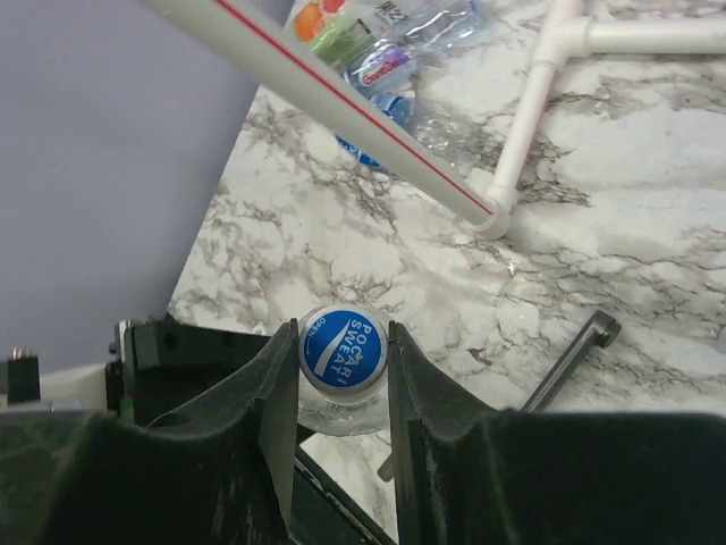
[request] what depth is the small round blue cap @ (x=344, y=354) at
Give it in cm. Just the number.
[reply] 13.5
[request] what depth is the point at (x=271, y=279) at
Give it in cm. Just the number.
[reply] 62.0
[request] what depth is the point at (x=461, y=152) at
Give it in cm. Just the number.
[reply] 48.0
